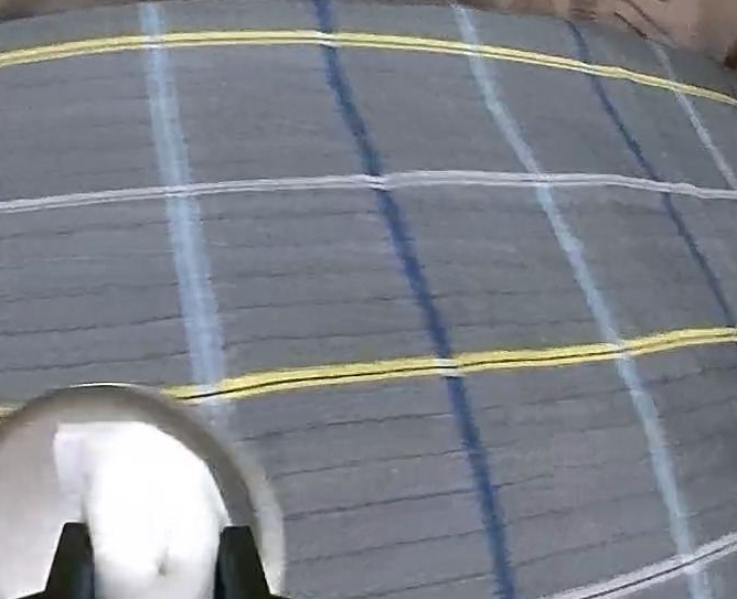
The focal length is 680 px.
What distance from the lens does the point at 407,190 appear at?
13.84 inches

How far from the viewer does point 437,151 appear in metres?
0.37

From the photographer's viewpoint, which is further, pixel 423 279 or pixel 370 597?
pixel 423 279

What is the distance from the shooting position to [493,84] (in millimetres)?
425

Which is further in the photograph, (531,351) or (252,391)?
(531,351)

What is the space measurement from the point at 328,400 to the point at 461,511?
0.07 m

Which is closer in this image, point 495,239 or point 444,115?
point 495,239

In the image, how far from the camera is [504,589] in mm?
245

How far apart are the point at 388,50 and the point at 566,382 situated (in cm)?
22.5

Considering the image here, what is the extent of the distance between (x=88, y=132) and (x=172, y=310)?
0.383 feet

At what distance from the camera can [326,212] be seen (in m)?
0.33

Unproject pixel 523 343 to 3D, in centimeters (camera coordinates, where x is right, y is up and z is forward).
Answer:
(7.4, -1.9, 31.6)

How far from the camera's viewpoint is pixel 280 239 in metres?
0.31

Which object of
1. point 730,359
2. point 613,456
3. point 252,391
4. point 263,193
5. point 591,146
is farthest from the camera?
point 591,146

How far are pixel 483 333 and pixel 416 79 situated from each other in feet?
0.57

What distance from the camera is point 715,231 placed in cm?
41.9

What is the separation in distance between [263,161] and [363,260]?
74 millimetres

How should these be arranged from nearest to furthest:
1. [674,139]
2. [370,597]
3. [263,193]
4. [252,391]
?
[370,597]
[252,391]
[263,193]
[674,139]

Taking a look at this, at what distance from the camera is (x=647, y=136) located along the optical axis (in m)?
0.45

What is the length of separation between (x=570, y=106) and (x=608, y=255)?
12.7 centimetres

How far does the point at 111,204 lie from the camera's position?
0.30 meters

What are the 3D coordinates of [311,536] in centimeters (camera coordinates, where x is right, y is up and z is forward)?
(-1.8, -8.6, 23.7)

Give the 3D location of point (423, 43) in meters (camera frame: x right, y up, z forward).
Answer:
(0.043, 0.162, 0.416)
